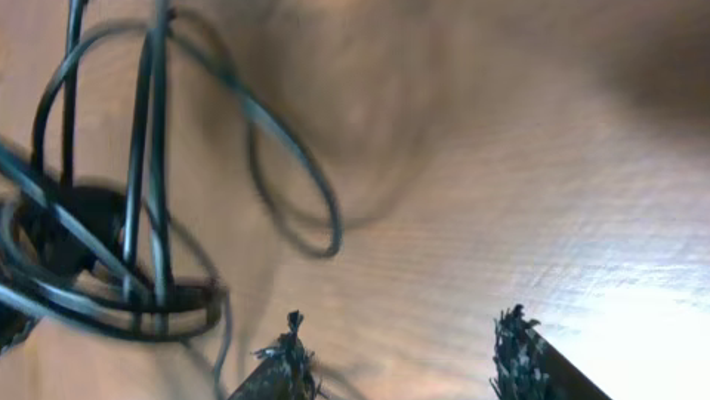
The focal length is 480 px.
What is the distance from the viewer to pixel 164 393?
0.443 m

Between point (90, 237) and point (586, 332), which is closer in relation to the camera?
point (586, 332)

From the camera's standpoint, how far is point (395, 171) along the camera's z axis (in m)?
0.220

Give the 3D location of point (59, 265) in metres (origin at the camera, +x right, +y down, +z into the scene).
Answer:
(-0.118, 0.026, 0.200)

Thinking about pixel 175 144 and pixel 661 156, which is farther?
pixel 175 144

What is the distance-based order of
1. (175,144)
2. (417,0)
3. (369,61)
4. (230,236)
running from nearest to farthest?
(417,0), (369,61), (230,236), (175,144)

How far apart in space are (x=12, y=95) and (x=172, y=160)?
0.526m

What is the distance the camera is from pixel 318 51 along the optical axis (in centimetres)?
24.9

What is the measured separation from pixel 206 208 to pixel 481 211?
0.225m

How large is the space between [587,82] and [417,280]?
0.360 feet

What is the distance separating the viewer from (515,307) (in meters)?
0.182

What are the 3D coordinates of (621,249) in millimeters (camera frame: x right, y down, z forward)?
(88, 16, 152)

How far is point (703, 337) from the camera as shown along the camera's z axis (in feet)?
0.451

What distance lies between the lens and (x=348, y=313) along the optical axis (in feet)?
0.829

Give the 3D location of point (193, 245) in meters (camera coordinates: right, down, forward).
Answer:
(-0.122, 0.034, 0.372)

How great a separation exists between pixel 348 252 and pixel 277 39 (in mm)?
126

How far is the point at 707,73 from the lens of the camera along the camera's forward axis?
13.0 cm

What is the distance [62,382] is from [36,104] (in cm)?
39.1

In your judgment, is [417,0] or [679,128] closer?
[679,128]

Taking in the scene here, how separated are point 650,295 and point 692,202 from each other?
3.3 cm

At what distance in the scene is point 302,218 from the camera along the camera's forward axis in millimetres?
273

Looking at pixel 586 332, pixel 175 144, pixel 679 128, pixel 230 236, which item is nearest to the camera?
pixel 679 128

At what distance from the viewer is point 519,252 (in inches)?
7.05
